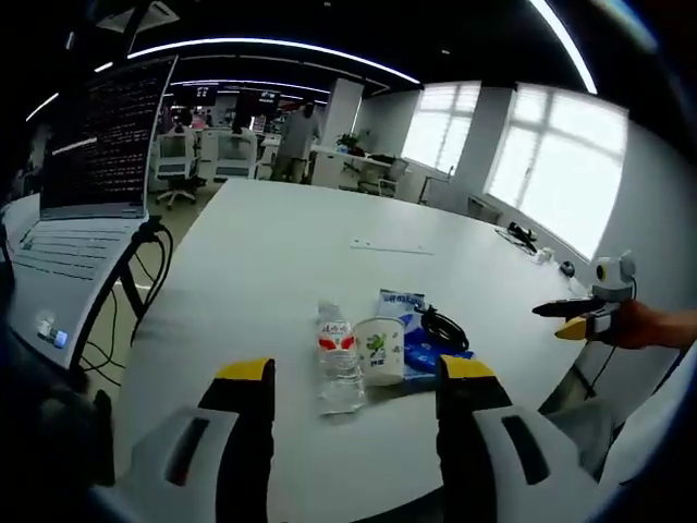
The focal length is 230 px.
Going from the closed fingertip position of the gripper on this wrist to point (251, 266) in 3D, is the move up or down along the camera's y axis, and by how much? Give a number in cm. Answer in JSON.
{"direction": "up", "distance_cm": 3.7}

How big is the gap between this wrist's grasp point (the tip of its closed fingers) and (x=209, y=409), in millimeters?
83

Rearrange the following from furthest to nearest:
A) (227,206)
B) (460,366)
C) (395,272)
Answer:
1. (227,206)
2. (395,272)
3. (460,366)

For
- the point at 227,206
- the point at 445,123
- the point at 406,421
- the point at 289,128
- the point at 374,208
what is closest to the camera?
the point at 406,421

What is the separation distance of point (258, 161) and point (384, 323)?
9.037ft

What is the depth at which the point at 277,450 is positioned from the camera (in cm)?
18.1

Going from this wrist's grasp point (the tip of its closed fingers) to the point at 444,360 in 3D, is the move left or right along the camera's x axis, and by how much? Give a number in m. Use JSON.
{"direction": "right", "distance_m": 0.044}

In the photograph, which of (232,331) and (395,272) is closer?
(232,331)

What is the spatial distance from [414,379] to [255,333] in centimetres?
24.2

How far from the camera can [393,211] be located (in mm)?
1050

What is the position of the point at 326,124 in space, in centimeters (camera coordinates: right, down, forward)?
(-75.4, -349.1, 521.5)

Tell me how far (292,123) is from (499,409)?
9.829 feet

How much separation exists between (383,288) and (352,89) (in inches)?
247.32

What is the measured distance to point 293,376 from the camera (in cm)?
27.6

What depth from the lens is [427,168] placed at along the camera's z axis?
3.766m

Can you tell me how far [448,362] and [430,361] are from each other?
26.3 centimetres

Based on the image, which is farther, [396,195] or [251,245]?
[396,195]

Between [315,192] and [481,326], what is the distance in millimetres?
858

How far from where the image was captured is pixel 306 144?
2.590 metres

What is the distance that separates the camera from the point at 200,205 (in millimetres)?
2405

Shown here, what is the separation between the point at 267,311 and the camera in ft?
1.191

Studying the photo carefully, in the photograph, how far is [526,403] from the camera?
0.925ft

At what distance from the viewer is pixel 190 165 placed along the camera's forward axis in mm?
1979

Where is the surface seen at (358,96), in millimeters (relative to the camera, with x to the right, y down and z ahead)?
(91, -4339, 5028)

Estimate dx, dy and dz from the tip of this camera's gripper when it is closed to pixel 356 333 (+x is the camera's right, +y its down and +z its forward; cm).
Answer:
(0.4, 5.0, 17.9)

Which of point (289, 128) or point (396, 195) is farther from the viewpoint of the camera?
point (396, 195)

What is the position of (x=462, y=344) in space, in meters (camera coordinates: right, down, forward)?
(0.198, 0.157, 0.377)
